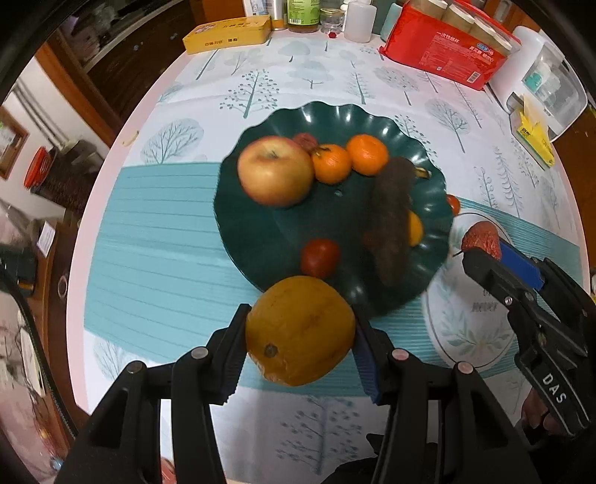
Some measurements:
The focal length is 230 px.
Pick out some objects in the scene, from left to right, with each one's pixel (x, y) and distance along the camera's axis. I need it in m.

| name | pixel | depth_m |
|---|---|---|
| dark green scalloped plate | [265, 244] | 0.205 |
| red yellow apple | [274, 171] | 0.167 |
| red tomato | [320, 258] | 0.183 |
| small orange mandarin | [332, 163] | 0.194 |
| small orange mandarin | [368, 155] | 0.199 |
| red tomato | [455, 203] | 0.209 |

